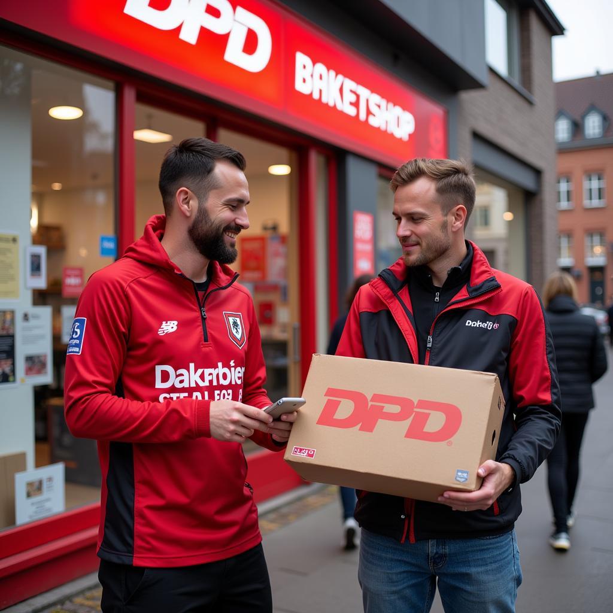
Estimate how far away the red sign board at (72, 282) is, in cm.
446.9
